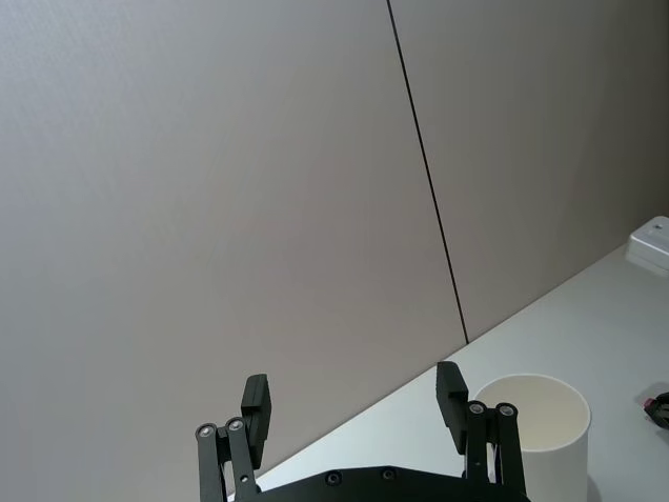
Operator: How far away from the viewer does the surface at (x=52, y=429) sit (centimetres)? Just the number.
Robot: 39.0
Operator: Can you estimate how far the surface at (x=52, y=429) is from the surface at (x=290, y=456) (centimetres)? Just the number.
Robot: 26.1
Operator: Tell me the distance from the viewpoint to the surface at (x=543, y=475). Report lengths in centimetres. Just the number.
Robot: 30.4
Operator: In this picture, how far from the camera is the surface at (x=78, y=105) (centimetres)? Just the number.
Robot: 36.4
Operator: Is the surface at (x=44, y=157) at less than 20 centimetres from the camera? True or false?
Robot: false
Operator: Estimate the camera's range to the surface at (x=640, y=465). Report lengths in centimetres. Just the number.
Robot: 37.8
